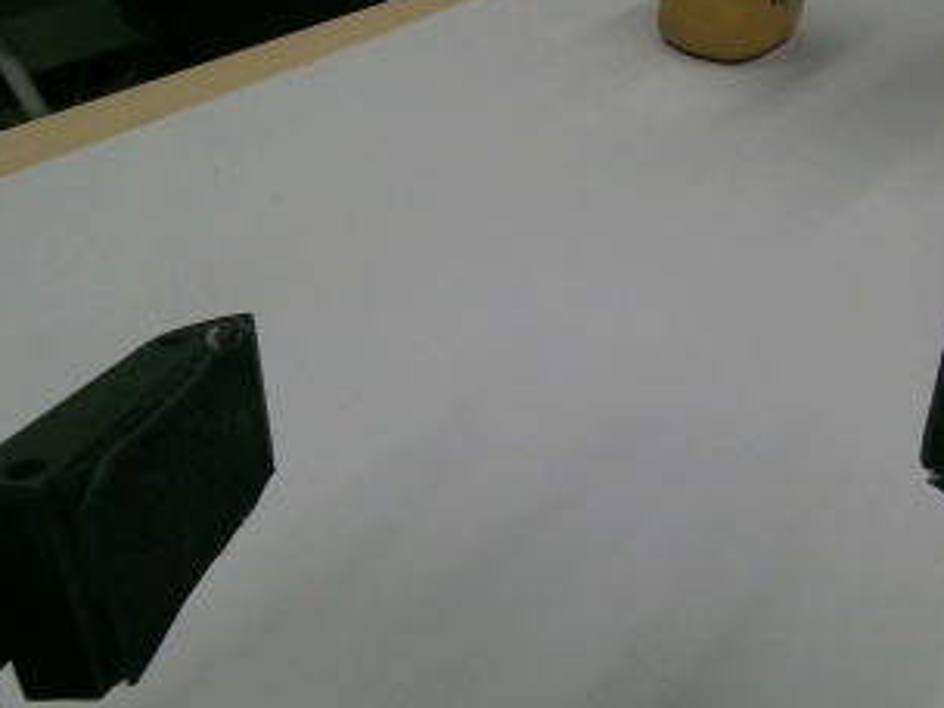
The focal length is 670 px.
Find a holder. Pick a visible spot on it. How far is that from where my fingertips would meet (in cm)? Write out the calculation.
Where the fingertips would meet: pixel (611, 374), depth ≈ 11.2 cm
Holder: pixel (731, 10), depth ≈ 33.9 cm
Ahead = object depth − fingertip depth = 33.9 − 11.2 = 22.7 cm
Right of the fingertips ≈ 8.3 cm
Down from the fingertips ≈ -17.1 cm
Distance = √(ahead² + right² + down²) = √(22.7² + 8.3² + (-17.1)²) = 29.6 cm
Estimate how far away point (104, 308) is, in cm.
23.3
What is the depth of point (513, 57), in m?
0.38
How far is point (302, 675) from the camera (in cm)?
14.7
